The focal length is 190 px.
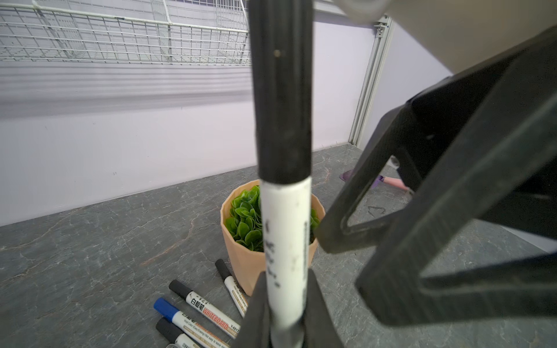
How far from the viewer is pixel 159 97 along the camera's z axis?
1.375 feet

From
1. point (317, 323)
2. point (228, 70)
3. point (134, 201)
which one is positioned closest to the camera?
point (317, 323)

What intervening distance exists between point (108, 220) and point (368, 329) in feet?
1.57

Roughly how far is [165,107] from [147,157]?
11.6cm

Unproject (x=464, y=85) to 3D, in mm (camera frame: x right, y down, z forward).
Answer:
(71, -31, 77)

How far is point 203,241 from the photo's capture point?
14.07 inches

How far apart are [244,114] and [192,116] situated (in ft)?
0.43

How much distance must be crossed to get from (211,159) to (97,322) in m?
0.35

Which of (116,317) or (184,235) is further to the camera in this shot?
(184,235)

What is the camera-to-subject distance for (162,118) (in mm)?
437

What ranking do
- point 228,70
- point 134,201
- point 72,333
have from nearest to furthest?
1. point 72,333
2. point 134,201
3. point 228,70

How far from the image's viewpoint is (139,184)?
0.46 m

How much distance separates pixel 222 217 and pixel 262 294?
183 mm

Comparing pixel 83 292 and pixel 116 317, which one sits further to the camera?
pixel 83 292

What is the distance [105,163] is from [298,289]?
51.9 centimetres

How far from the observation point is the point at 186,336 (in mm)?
237

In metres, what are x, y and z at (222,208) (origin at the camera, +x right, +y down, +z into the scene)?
(-0.077, 0.046, 0.254)

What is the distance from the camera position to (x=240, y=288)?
0.29m

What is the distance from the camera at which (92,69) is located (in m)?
0.35

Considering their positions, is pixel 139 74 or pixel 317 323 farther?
pixel 139 74

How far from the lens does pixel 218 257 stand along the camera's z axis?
1.092 feet

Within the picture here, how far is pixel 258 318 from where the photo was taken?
6.1cm

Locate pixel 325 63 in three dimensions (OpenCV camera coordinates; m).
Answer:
(0.134, -0.311, 0.606)
